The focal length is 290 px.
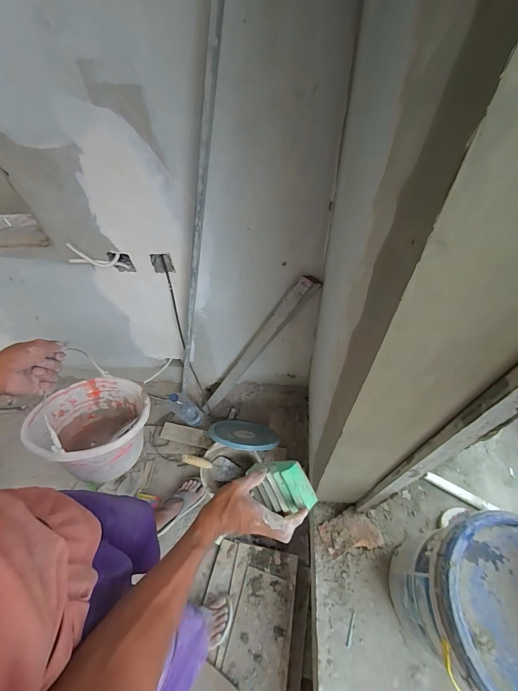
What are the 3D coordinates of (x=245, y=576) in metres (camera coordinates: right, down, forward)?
(-0.045, 0.789, 0.979)

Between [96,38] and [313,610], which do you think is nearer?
[96,38]

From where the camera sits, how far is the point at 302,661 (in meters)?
0.839

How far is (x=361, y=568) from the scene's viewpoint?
0.792 meters

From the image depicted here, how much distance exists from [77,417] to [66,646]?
1.696 ft

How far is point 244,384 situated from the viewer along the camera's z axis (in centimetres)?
138.9

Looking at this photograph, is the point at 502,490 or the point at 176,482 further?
the point at 176,482

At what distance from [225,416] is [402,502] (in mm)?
826

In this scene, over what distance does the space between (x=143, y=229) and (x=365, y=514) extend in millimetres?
1015

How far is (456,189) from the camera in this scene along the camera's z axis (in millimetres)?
167

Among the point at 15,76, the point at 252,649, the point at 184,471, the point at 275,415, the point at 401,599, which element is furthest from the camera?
the point at 275,415

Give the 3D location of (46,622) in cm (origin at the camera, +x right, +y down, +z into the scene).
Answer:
(-20.5, 26.6, 27.7)

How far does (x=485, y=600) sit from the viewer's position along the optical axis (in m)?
0.485

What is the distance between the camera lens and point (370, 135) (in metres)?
0.494

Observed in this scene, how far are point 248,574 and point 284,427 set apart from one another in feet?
1.860

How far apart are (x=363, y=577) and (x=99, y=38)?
1282 millimetres

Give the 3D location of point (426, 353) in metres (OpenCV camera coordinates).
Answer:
(0.168, 0.008, 0.288)

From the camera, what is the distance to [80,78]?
494 mm

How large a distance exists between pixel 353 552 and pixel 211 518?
0.599 metres

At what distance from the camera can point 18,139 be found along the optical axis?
57.3cm

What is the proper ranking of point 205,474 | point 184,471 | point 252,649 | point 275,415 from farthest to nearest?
point 275,415, point 184,471, point 205,474, point 252,649

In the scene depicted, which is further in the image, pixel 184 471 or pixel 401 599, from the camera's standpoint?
pixel 184 471

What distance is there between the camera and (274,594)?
92.7cm
